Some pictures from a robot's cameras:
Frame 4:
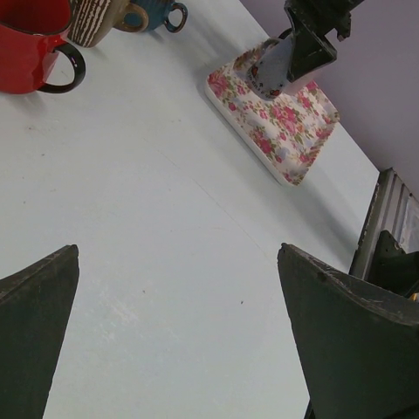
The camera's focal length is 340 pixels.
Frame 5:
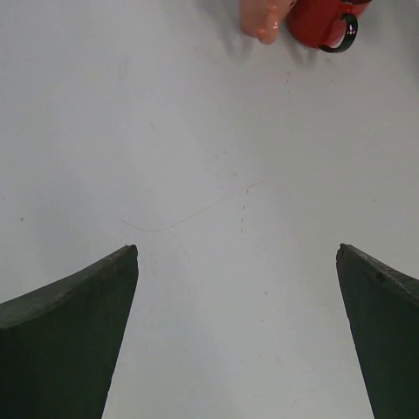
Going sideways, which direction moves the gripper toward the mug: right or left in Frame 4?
Left.
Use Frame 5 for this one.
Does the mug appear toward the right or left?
Right.
